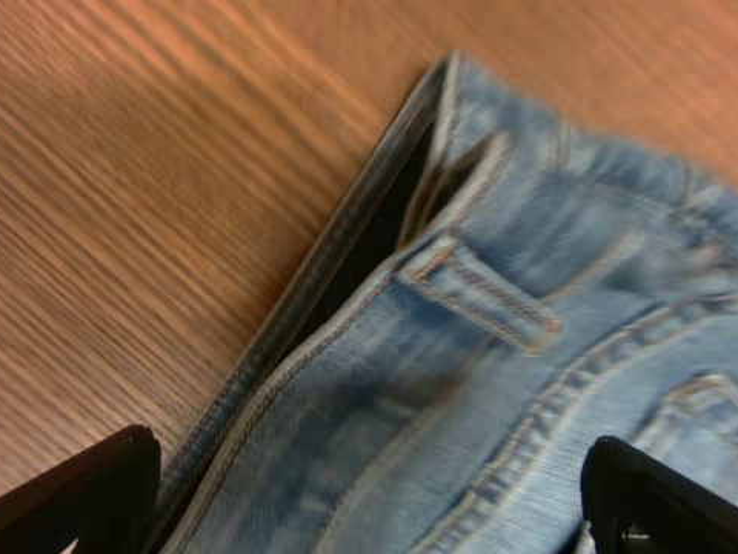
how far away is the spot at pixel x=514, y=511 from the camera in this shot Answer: Its depth is about 0.170 meters.
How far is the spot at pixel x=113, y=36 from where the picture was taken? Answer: It's 0.153 meters away.
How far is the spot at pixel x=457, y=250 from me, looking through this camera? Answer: It's 0.161 meters away.
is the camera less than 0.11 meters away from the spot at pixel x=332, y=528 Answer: no
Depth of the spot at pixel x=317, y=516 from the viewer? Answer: Around 0.163 meters.
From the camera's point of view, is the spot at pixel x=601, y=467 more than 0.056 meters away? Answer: yes
